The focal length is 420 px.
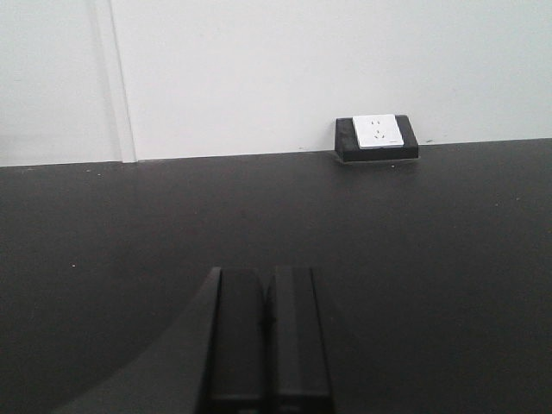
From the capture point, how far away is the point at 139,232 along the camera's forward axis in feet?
1.833

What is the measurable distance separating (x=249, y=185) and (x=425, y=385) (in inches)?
17.85

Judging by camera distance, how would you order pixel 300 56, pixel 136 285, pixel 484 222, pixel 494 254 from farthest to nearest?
1. pixel 300 56
2. pixel 484 222
3. pixel 494 254
4. pixel 136 285

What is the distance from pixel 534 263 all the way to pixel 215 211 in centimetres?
39.4

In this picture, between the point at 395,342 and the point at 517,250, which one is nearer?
the point at 395,342

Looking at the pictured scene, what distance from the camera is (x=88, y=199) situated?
2.209 ft

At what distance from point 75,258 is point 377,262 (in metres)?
0.345

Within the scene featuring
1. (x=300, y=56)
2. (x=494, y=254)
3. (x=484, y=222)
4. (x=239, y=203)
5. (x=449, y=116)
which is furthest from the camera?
(x=449, y=116)

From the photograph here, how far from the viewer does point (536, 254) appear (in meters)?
0.474

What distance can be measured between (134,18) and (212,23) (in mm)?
136

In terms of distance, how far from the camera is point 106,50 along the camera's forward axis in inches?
30.36

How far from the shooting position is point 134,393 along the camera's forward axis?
0.223 ft

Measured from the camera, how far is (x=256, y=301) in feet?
0.333

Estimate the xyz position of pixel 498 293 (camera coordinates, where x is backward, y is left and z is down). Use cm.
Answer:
(-40.9, -22.0, 9.9)

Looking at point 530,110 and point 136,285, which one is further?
point 530,110

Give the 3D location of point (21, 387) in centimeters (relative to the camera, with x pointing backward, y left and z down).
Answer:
(-31.8, 18.2, 14.7)

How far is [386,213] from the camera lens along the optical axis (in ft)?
1.935

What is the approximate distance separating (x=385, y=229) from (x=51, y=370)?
0.391 metres

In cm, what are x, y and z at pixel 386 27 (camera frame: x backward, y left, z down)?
(-80.5, -22.4, -30.5)

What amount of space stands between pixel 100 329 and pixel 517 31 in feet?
2.902

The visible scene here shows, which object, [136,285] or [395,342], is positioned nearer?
[395,342]

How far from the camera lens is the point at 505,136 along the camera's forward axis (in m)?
0.919

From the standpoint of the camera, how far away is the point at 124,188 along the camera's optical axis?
0.716m
